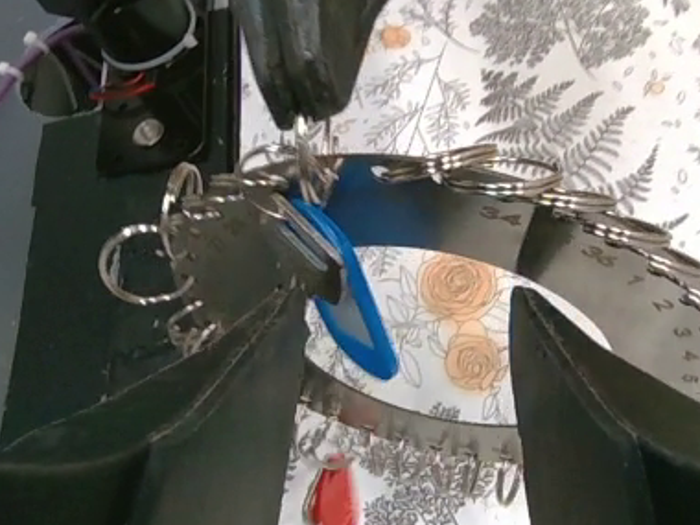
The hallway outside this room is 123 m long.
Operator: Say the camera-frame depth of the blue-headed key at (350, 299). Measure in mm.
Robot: The blue-headed key at (350, 299) has a depth from the camera of 157 millimetres.
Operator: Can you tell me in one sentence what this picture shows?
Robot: A robot gripper is over a numbered metal ring with many small wire rings around its edge, one holding a blue-edged item, above a white surface with a plant and flower print.
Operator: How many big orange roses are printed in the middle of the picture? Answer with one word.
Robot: Two
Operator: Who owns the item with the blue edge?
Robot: I can't tell from the photo who owns it.
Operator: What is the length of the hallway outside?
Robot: It is 123 m long.
